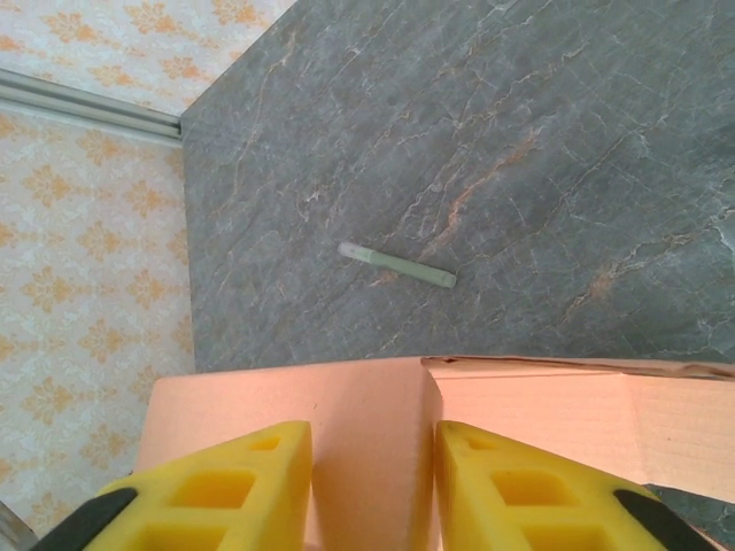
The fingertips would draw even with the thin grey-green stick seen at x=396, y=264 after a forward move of 25.7 cm.
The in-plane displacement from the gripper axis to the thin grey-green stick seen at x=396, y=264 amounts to 1.9 cm to the right and 7.9 cm down.
